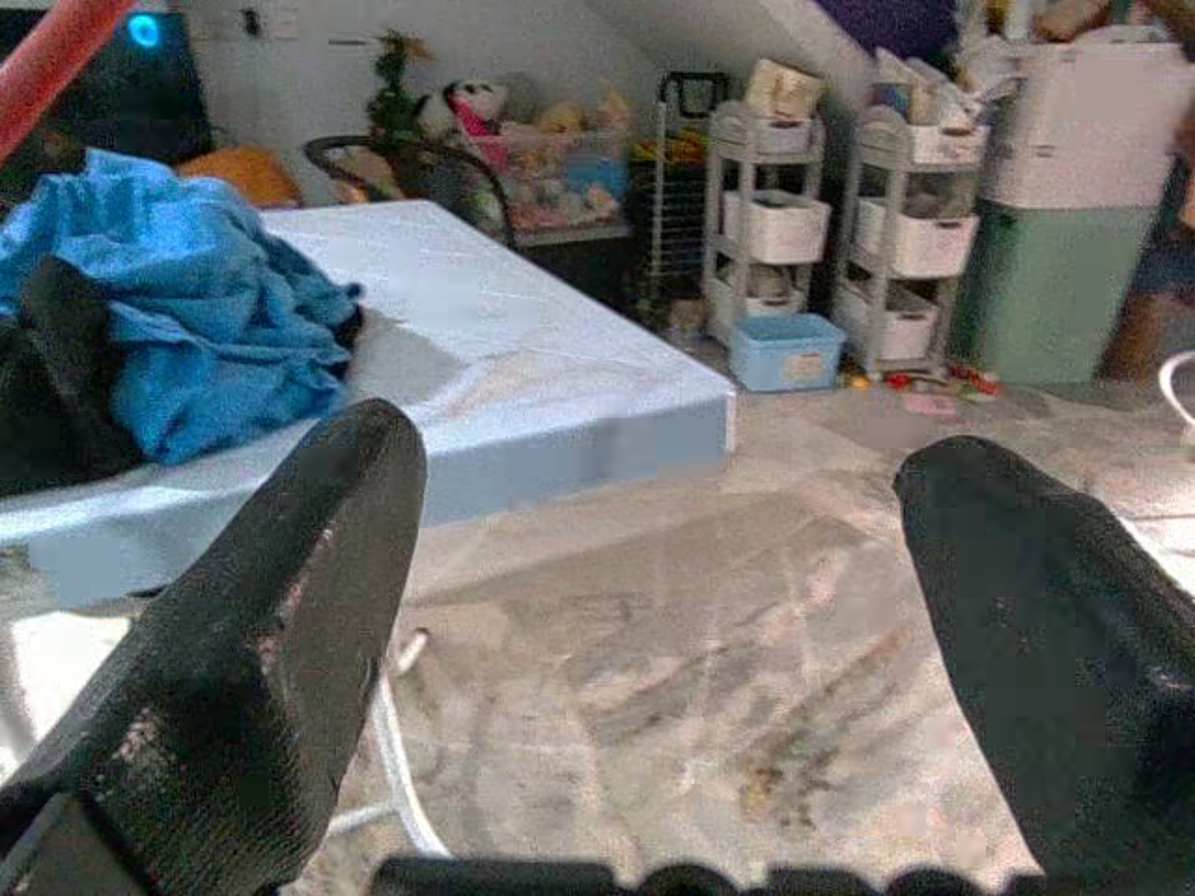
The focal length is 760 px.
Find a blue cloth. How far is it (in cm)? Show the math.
Position in the image: (226, 318)
Endpoints: (39, 185), (300, 418)
Size in pixels = √((300 - 39)² + (418 - 185)²) = 350 px
Physical size ≈ 19.0 cm
Distance from the camera = focal length · physical size / size in pixels = 760 · 19.0 / 350 = 41.3 cm
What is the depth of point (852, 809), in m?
0.987
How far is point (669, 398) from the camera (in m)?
0.430
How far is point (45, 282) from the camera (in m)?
0.335
